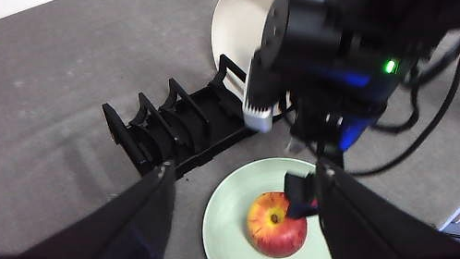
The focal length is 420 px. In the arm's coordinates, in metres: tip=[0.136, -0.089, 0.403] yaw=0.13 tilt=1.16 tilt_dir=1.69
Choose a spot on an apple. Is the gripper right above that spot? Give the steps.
Apple: pixel (277, 236)
Going straight down, the gripper lands: below the picture
Error right in the picture: about 0.039 m
Error up in the picture: about 0.154 m
Picture right, in the arm's axes = (cos(yaw), sin(yaw)) = (cos(0.13), sin(0.13)) = (0.992, 0.130)
Picture up, in the arm's axes = (-sin(yaw), cos(yaw)) = (-0.130, 0.992)
Move = error right * picture right + error up * picture up = 0.039 * (0.992, 0.130) + 0.154 * (-0.130, 0.992) = (0.019, 0.158) m
Target = tip + move = (0.136, -0.089) + (0.019, 0.158) = (0.155, 0.069) m
Distance to move = sqrt(0.019^2 + 0.158^2) = 0.159 m
Lined up (within 0.02 m)? 0.159 >= 0.02, so no
